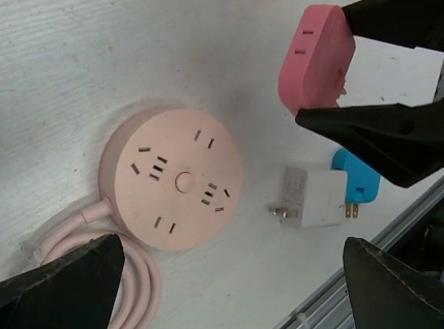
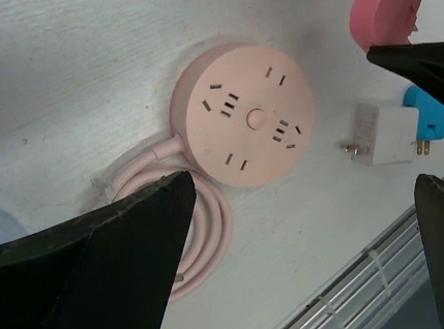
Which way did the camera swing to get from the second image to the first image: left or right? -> right
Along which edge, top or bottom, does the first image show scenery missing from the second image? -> top
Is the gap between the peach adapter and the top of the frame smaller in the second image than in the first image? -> yes
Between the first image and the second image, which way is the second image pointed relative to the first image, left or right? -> left
